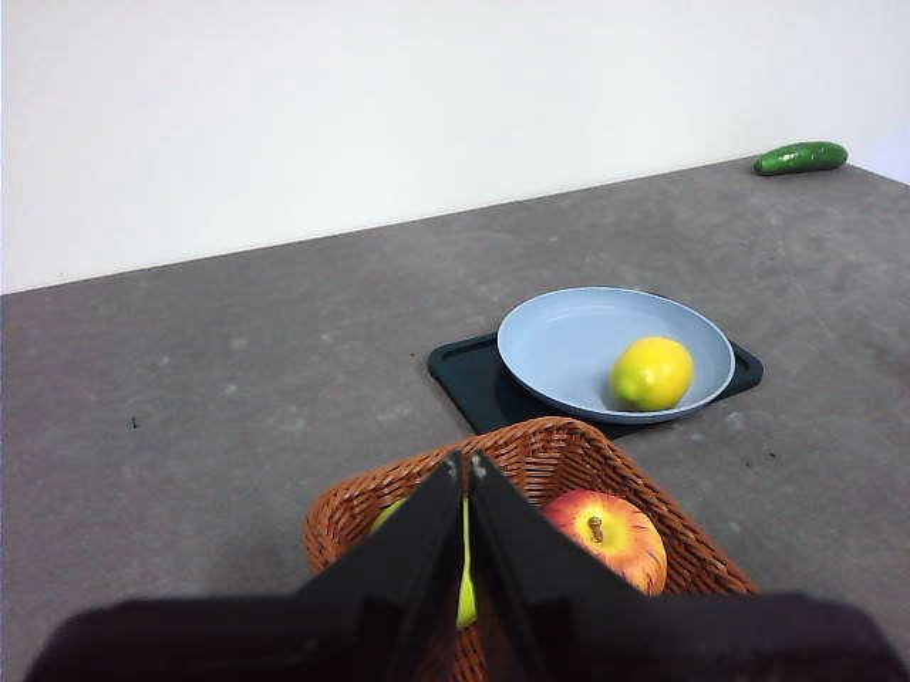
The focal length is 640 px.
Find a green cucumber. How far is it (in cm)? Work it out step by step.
Position in the image: (799, 158)
Edge pixels: (753, 162), (848, 153)
Size in pixels = √((848 - 753)² + (162 - 153)²) = 95 px
True size ≈ 15.8 cm
Depth = focal length × true size / size in pixels = 640 × 15.8 / 95 = 106.4 cm
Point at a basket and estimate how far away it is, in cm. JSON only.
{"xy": [553, 452], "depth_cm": 43.3}
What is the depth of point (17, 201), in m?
0.655
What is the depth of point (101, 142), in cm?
66.4
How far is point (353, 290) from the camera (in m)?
0.704
